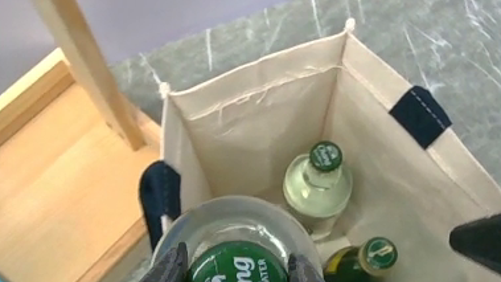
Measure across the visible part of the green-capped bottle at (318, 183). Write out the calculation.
Real span ≈ 6.6 cm
Edges: (296, 157), (341, 211)
Apparent span = √((341 - 296)² + (211 - 157)²) = 70 px
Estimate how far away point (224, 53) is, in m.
0.66
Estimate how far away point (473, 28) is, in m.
0.68
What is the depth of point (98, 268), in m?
0.51
